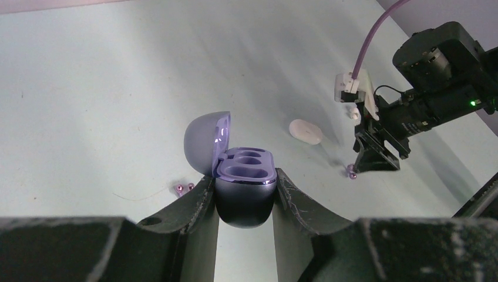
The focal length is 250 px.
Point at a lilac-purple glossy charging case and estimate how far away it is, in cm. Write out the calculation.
Location: (239, 167)
Opposite edges: (205, 114), (265, 220)
Size in pixels = sqrt((265 - 205)**2 + (220 - 114)**2) = 122 px
Physical size ~ 5.6 cm
Distance from the camera = focal length * physical size / size in pixels = 250 * 5.6 / 122 = 11.5 cm
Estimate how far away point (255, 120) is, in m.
0.481
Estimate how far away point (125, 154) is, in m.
0.388
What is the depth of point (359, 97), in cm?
34.9
